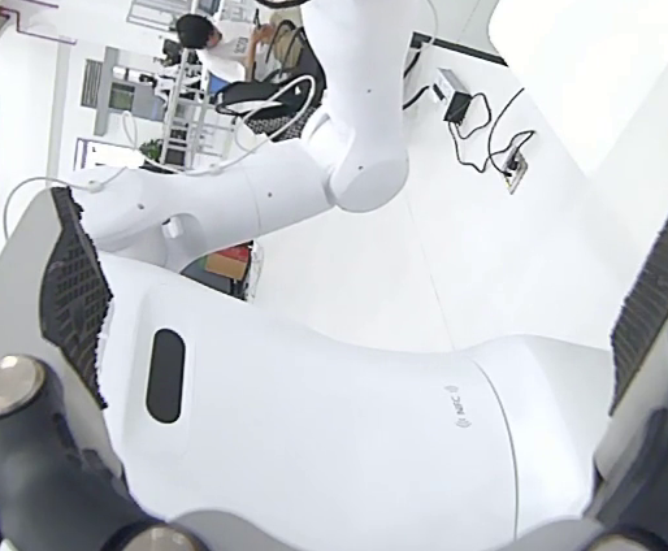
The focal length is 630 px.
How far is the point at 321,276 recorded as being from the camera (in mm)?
3794

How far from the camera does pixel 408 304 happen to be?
2779mm

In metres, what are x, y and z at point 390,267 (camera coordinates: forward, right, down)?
(3.025, 0.231, -0.032)

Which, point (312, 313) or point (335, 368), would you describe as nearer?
point (335, 368)

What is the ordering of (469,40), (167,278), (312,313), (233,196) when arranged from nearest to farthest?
1. (167,278)
2. (233,196)
3. (469,40)
4. (312,313)

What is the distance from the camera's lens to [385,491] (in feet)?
1.470

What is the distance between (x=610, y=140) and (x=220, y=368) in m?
0.420

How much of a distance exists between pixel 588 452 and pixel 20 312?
1.559ft

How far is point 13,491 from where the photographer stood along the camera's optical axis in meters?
0.074

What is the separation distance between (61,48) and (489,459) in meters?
5.310

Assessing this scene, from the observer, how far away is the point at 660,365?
0.251ft

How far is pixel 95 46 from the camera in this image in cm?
486.6

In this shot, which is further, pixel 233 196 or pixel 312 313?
pixel 312 313

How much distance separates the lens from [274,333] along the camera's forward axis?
0.494 m

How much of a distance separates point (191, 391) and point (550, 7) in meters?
0.599

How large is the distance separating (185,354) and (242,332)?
0.049m

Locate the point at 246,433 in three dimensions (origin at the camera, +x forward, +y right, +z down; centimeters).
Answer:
(42.8, -5.9, 9.9)

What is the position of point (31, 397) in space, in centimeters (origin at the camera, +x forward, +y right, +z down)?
(8.1, -3.6, 1.4)

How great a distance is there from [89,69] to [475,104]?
3748 millimetres

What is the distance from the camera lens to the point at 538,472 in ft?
1.583

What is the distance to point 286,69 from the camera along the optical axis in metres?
2.284

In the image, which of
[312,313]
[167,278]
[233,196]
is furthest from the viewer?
[312,313]

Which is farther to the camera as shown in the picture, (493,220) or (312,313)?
(312,313)
